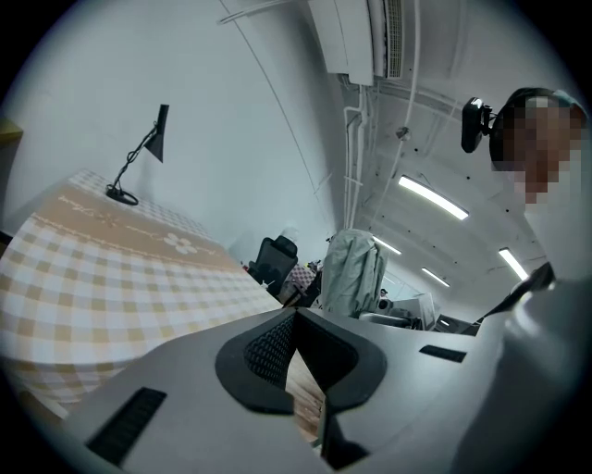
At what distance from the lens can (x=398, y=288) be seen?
3168 millimetres

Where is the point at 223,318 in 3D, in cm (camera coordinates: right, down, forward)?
(-20.1, 23.4, 34.1)

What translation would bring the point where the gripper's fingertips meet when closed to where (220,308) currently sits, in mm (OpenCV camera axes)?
(-234, 170, 264)

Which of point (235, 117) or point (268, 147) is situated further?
point (268, 147)

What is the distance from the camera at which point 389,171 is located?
1.805 m

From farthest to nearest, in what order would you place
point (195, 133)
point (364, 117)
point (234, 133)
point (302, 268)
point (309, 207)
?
1. point (302, 268)
2. point (309, 207)
3. point (364, 117)
4. point (234, 133)
5. point (195, 133)

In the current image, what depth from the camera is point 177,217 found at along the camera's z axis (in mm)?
778

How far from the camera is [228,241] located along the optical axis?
132.1 centimetres

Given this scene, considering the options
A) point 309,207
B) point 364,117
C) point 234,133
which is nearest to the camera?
point 234,133

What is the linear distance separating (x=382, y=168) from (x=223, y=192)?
223.6 centimetres

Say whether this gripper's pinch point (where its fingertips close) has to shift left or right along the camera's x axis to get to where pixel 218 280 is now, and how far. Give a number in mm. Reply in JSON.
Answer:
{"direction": "left", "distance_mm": 322}

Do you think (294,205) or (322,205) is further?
(322,205)

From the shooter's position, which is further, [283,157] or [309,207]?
[309,207]

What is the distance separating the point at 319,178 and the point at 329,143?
457 mm

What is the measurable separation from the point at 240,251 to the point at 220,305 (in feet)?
3.901

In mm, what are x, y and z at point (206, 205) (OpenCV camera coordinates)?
(-678, -235, 974)

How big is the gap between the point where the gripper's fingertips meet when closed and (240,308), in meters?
0.433

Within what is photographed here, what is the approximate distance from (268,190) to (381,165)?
1798mm

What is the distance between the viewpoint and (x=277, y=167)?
1232 millimetres

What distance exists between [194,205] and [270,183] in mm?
705

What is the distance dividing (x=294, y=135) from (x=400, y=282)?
165.96 inches

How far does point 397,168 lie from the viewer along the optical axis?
1.643 m

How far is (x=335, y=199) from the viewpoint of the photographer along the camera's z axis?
2415mm

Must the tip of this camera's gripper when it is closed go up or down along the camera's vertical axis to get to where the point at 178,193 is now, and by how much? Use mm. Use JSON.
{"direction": "up", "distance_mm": 338}

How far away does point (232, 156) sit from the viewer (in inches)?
35.49

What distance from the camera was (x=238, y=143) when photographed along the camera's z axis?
868 millimetres

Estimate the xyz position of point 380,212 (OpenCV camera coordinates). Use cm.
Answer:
(184.8, -50.6, 268.9)
